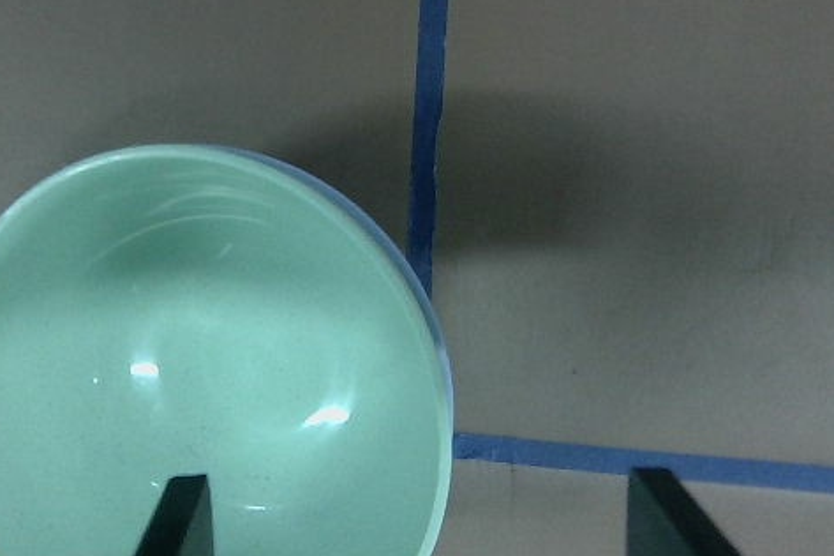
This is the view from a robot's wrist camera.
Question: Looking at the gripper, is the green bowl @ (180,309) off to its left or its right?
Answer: Left

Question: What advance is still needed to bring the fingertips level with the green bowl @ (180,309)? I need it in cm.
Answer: 13.8 cm

